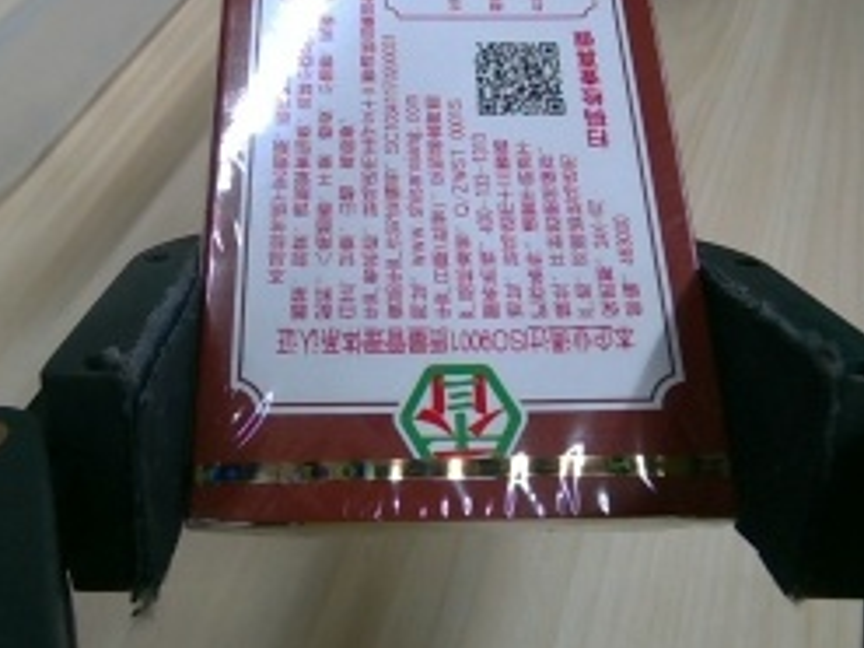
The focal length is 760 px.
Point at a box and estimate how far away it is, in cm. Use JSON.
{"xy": [445, 173], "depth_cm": 8.5}
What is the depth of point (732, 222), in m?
0.212
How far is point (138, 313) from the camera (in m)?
0.072
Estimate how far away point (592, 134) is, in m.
0.088
